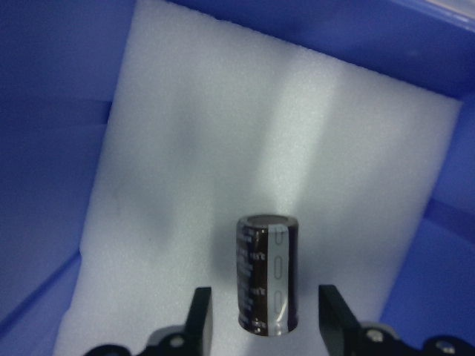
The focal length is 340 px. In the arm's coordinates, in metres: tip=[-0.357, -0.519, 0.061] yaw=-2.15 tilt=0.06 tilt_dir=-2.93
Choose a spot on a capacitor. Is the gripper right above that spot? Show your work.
Capacitor: at (266, 237)
Where the gripper would land: (260, 286)
Gap right in the image: about 0.002 m
Gap up in the image: about 0.025 m
Image right, in the arm's axes = (cos(yaw), sin(yaw)) = (cos(-2.15), sin(-2.15)) = (-0.547, -0.837)
Image up, in the arm's axes = (-sin(yaw), cos(yaw)) = (0.837, -0.547)
Move = gap right * image right + gap up * image up = 0.002 * (-0.547, -0.837) + 0.025 * (0.837, -0.547) = (0.020, -0.015) m
Target = tip + move = (-0.357, -0.519) + (0.020, -0.015) = (-0.337, -0.534) m
Length of the move = sqrt(0.020^2 + (-0.015)^2) = 0.025 m
Lined up (within 0.02 m)? 0.025 >= 0.02, so no
